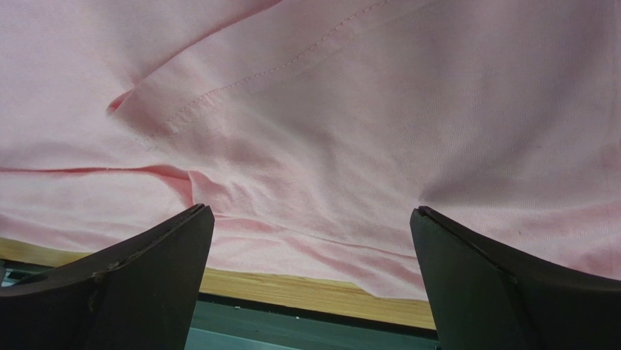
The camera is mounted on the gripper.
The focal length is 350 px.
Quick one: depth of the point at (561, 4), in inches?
Around 3 inches
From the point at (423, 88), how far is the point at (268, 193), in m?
Around 0.10 meters
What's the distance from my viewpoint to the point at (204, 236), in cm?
Around 14 centimeters
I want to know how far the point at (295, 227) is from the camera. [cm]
Around 21 centimeters
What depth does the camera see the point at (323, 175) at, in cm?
Around 17 centimeters
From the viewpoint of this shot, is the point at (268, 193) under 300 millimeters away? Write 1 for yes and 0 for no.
1
